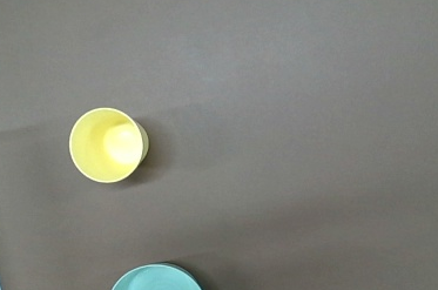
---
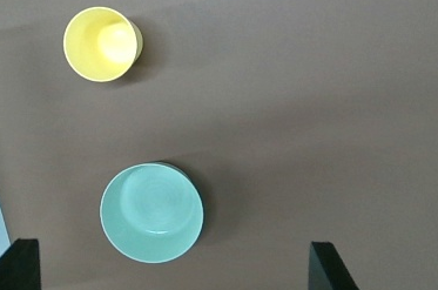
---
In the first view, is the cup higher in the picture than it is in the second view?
No.
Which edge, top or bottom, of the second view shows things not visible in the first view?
Bottom.
